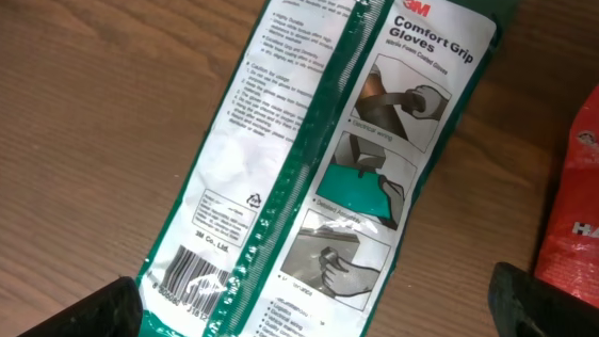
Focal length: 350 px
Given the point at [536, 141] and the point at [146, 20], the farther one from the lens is the point at [146, 20].
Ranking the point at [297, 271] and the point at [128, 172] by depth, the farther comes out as the point at [128, 172].
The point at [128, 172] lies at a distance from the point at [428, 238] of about 7.5 inches.
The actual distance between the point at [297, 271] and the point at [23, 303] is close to 7.3 inches.
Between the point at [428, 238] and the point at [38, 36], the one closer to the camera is the point at [428, 238].
